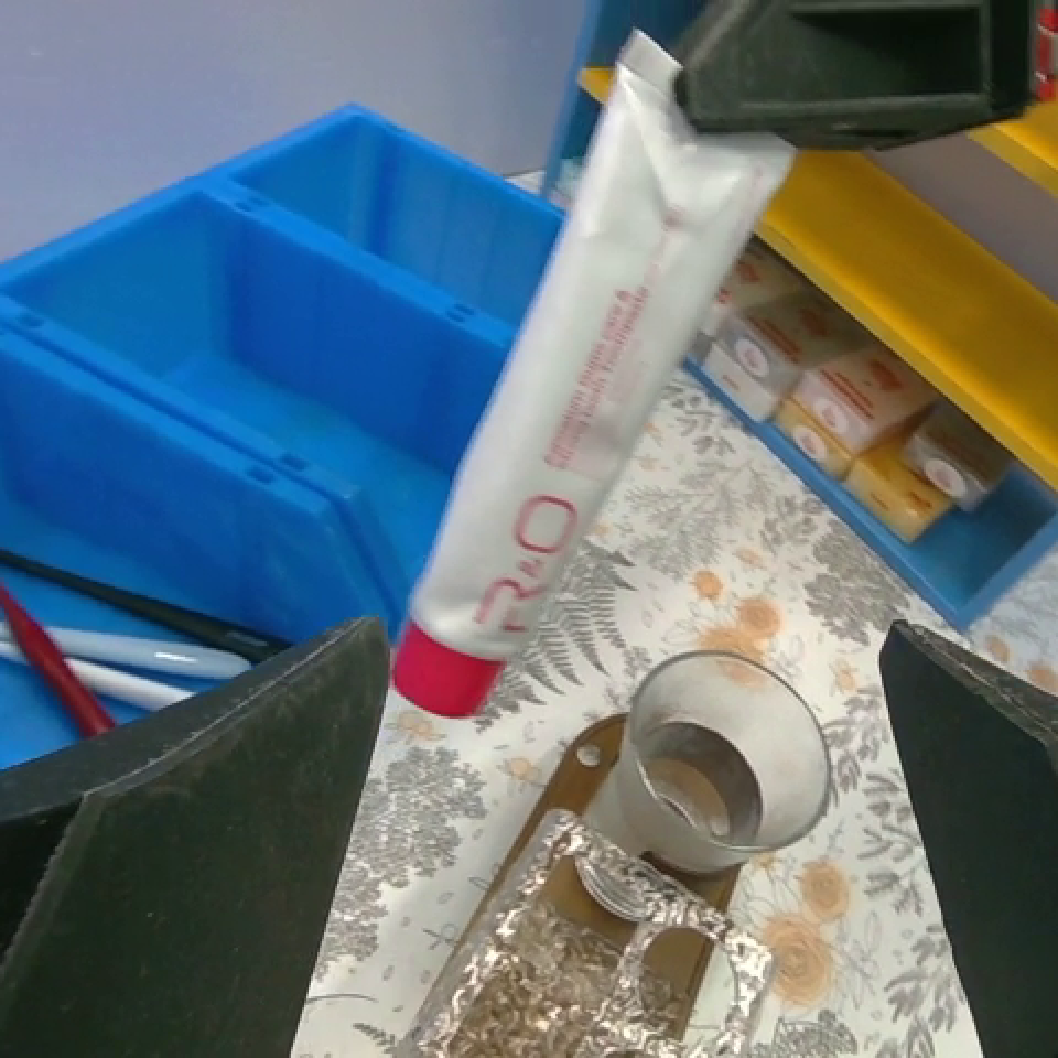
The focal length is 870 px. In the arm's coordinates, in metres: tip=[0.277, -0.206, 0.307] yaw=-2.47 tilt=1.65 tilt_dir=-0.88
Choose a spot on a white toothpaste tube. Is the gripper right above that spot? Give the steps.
White toothpaste tube: at (668, 203)
Going straight down, the gripper lands at: (459, 970)
Error right in the picture ≈ -0.005 m (as if seen from straight overhead; perspective puts the point's pixel right of the landing spot)
Error up in the picture ≈ 0.090 m
Picture right, in the arm's axes = (cos(yaw), sin(yaw)) = (cos(-2.47), sin(-2.47)) = (-0.783, -0.622)
Picture up, in the arm's axes = (-sin(yaw), cos(yaw)) = (0.622, -0.783)
Move = error right × picture right + error up × picture up = -0.005 × (-0.783, -0.622) + 0.090 × (0.622, -0.783) = (0.060, -0.067) m
New position = tip + move = (0.277, -0.206) + (0.060, -0.067) = (0.337, -0.273) m
Distance to move = √(0.060² + (-0.067)²) = 0.090 m
Lined up (within 0.02 m)? 0.090 ≥ 0.02, so no
